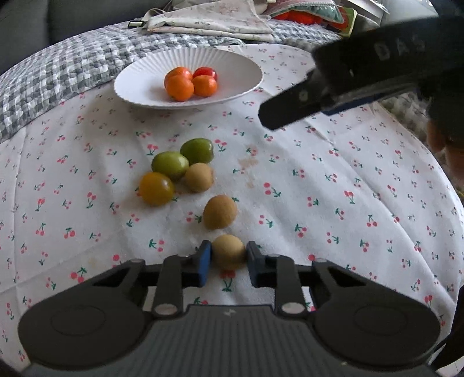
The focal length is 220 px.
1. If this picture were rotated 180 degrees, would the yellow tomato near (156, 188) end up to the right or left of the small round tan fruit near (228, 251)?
Right
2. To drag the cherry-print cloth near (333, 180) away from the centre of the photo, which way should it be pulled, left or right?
Right
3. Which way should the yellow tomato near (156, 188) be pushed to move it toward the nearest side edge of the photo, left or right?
Left
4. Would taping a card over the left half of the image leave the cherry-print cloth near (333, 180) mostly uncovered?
Yes
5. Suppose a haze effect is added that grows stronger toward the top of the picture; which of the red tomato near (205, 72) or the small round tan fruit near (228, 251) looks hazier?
The red tomato
